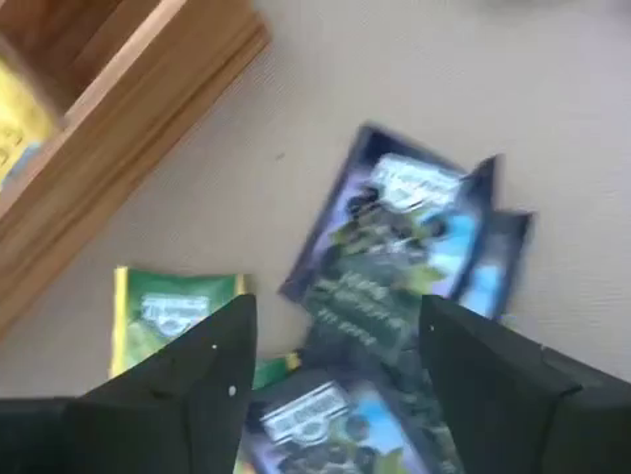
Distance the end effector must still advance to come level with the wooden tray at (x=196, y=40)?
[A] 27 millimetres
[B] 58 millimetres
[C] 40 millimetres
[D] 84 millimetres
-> [D] 84 millimetres
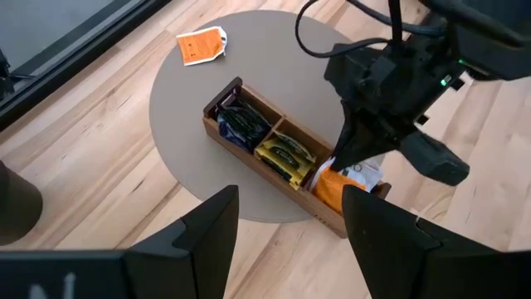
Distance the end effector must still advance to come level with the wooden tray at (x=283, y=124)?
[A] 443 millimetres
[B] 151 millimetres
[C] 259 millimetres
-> [C] 259 millimetres
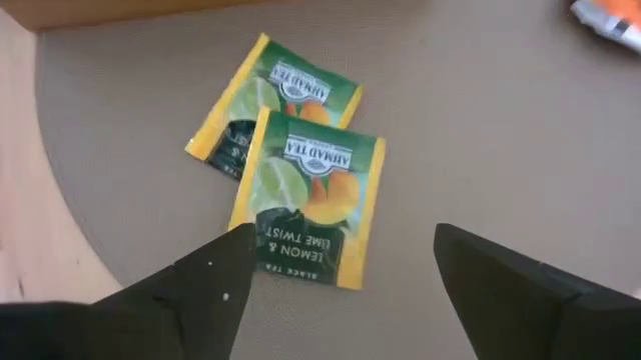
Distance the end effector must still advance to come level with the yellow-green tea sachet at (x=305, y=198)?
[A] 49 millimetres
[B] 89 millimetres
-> [A] 49 millimetres
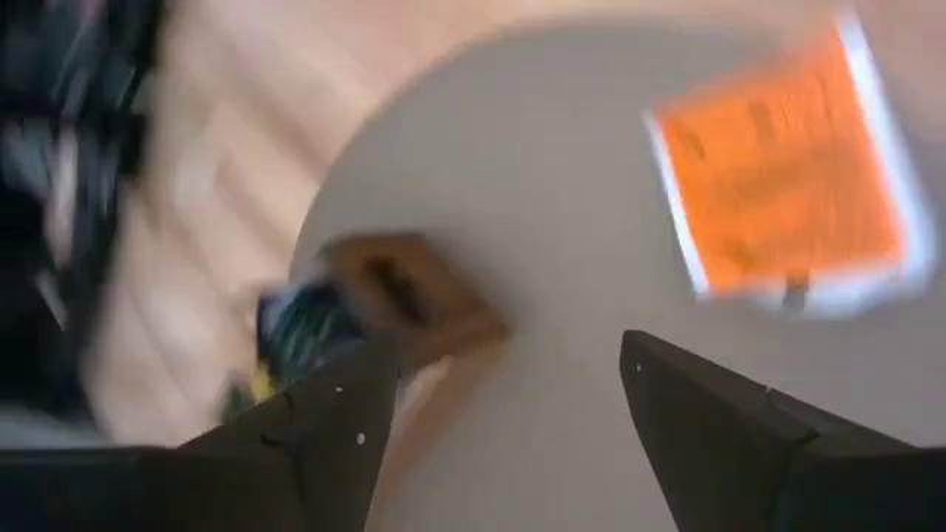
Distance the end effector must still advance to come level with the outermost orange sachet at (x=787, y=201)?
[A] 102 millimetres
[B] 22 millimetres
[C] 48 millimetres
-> [C] 48 millimetres
